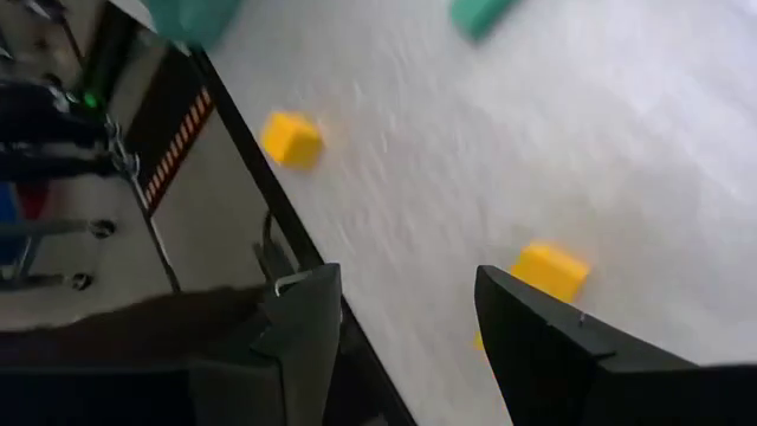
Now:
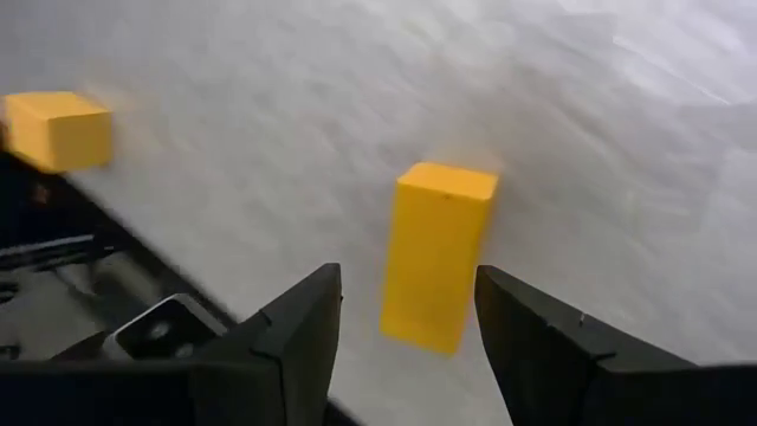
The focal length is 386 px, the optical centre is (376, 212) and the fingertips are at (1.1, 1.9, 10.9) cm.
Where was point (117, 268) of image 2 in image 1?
[279, 237]
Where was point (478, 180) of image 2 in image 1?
[576, 265]
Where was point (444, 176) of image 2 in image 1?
[554, 255]
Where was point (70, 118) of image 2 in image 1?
[305, 136]
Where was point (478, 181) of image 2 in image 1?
[576, 266]
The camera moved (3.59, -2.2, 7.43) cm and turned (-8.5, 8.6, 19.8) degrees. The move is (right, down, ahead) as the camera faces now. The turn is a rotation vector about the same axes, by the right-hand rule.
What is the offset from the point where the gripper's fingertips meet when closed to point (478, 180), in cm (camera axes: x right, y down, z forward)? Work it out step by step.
Match in image 1: (576, 265)
Lens distortion: small
With the camera's turn undone = (576, 265) rotated by (8.5, -8.6, -19.8) degrees = (505, 150)
Disparity in y = 150 - 180 = -30 px
Pixels from centre = 150 - 212 = -62 px
Depth = (focal length * move down - pixels from centre * move ahead) / disparity = (386 * (-2.2) - (-62) * 7.43) / (-30) = (-849.2 - (-460.66)) / (-30) = -388.54 / (-30) = 13.0 cm
Right of the camera = (x - centre x) * depth / focal length = (478 - 376) * 13.0 / 386 = 3.4 cm
Down from the camera = (y - centre y) * depth / focal length = (180 - 212) * 13.0 / 386 = -1.1 cm
From the fingertips = (right, down, depth) - fingertips = (3.4, -1.1, 13.0) - (1.1, 1.9, 10.9) = (2.3, -3.0, 2.1) cm
If I closed now, would that point be between the fingertips? no
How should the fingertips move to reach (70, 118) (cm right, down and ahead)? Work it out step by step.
Match in image 1: (305, 136)
Lens distortion: small
With the camera's turn undone = (305, 136) rotated by (8.5, -8.6, -19.8) degrees = (206, 112)
Disparity in x = 206 - 70 = 136 px
Pixels from centre = 206 - 376 = -170 px
Depth = (focal length * move right - pixels from centre * move ahead) / disparity = (386 * 3.59 - (-170) * 7.43) / 136 = (1385.74 - (-1263.1)) / 136 = 2648.84 / 136 = 19.5 cm
Right of the camera: about -15.7 cm
Down from the camera: about -4.8 cm
From the fingertips = (right, down, depth) - fingertips = (-15.7, -4.8, 19.5) - (1.1, 1.9, 10.9) = (-16.8, -6.7, 8.6) cm
If I closed now, would that point be between the fingertips? no
